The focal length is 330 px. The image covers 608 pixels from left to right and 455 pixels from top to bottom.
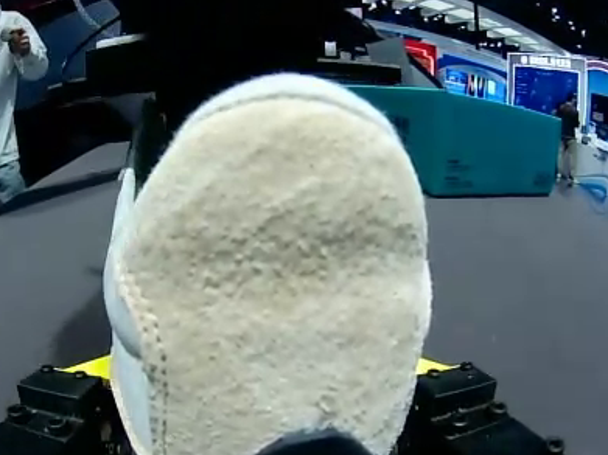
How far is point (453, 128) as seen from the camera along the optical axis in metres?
0.382

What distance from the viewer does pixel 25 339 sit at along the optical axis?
134 millimetres

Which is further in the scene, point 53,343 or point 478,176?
point 478,176

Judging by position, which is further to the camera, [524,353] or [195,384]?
[524,353]

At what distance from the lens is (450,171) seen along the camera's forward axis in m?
0.406

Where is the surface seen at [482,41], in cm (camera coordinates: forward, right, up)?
(478.4, 347.1, 343.0)

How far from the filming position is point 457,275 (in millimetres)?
236

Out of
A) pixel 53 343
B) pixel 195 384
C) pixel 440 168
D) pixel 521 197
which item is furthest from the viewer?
pixel 521 197

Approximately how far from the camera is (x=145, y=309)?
0.048m

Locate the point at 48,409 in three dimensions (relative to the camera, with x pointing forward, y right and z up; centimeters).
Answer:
(5.2, -5.9, -4.4)

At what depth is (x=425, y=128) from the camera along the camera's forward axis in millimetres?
416

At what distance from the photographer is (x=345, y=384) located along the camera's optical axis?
0.052 meters

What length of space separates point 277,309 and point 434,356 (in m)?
0.142

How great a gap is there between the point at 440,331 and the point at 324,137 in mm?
166

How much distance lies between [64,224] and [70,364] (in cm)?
22.4

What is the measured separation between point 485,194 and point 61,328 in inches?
20.36

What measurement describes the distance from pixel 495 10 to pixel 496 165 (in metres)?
6.607

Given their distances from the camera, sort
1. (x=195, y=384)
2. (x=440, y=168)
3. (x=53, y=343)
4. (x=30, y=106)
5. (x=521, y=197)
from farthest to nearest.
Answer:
(x=30, y=106) > (x=521, y=197) > (x=440, y=168) > (x=53, y=343) > (x=195, y=384)

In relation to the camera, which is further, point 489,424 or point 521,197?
point 521,197

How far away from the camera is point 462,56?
15.269 ft

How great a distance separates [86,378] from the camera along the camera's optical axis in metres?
0.067

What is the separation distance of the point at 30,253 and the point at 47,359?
15.7 centimetres

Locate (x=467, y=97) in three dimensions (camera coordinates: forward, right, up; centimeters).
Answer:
(36.7, 21.6, 16.7)
